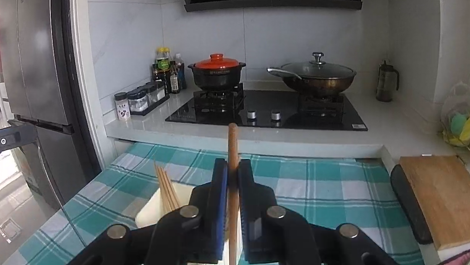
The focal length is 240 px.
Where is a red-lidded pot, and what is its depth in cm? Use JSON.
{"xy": [216, 73], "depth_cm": 93.5}
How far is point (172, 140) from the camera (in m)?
0.791
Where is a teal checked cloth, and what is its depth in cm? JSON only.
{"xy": [331, 182], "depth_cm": 56.7}
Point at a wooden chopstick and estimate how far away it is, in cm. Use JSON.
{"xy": [232, 205], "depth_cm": 11.5}
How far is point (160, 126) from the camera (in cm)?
84.8
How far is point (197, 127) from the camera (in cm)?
82.3
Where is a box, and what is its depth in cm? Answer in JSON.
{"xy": [151, 215], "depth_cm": 36.4}
